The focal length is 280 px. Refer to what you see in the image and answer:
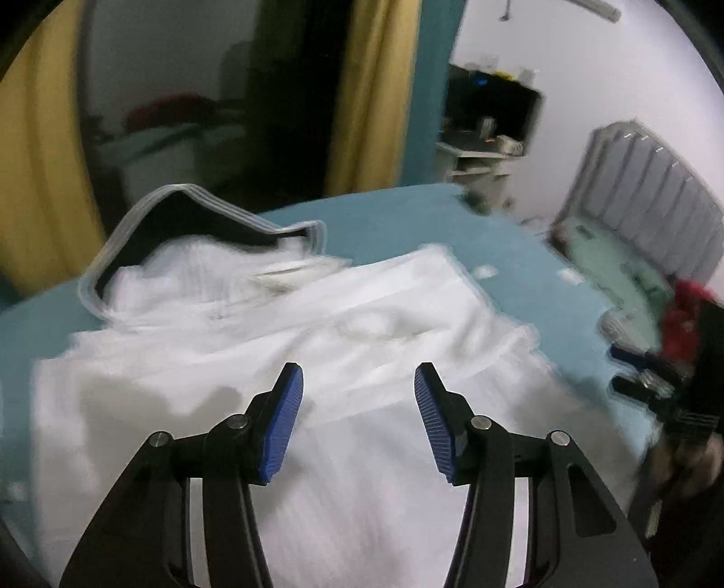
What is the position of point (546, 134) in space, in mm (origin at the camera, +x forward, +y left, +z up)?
(1235, -1165, 1011)

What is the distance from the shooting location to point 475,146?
1.069 m

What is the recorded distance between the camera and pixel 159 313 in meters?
0.210

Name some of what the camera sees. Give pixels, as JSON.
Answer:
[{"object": "garment", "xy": [281, 362]}]

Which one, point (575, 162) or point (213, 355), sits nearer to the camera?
point (213, 355)

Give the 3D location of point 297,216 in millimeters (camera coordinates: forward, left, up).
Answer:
(364, 84, 108)

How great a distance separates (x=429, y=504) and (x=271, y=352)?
0.164 meters

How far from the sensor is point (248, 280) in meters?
0.243

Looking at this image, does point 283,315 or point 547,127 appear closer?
point 283,315

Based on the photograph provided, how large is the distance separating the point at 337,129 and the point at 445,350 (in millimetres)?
757

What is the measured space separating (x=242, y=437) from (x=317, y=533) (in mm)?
121

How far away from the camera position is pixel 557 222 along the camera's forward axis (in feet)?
5.006

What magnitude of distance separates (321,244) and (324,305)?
11.0 centimetres

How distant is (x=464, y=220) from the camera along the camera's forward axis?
17.07 inches

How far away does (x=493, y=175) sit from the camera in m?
1.297

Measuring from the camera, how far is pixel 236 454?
6.2 cm

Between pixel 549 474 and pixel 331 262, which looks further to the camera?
pixel 331 262

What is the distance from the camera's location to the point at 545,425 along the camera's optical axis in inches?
7.48
